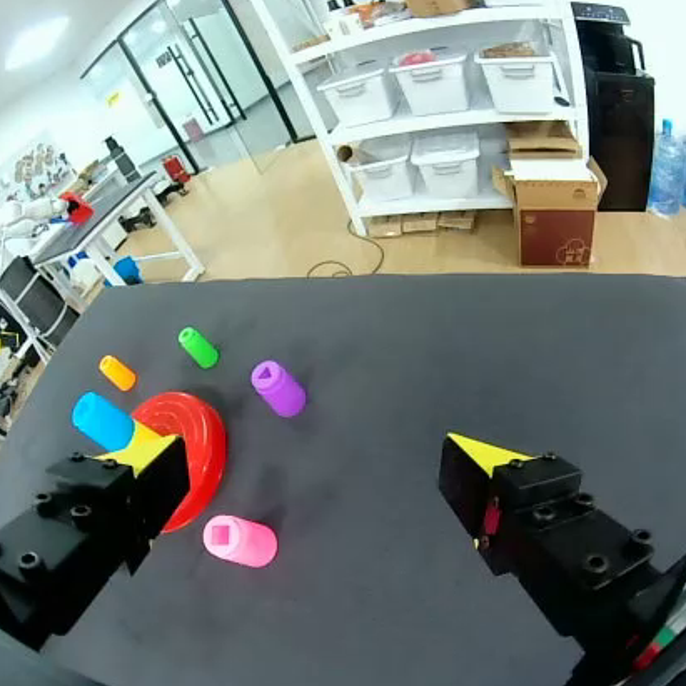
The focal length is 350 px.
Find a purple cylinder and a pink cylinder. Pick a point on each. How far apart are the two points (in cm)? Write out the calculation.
Purple cylinder: at (272, 379), depth ≈ 31.4 cm
Pink cylinder: at (239, 541), depth ≈ 21.4 cm
Gap across the image ≈ 10.8 cm
Depth gap = 31.4 − 21.4 = 10.0 cm
Distance = √(gap across the image² + depth gap²) = √(10.8² + 10.0²) = 14.7 cm
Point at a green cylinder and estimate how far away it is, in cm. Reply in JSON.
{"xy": [202, 353], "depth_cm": 41.5}
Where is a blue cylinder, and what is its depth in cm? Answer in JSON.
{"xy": [99, 419], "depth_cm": 27.5}
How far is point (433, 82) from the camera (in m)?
1.115
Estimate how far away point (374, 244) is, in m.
1.742
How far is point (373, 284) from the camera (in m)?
0.424
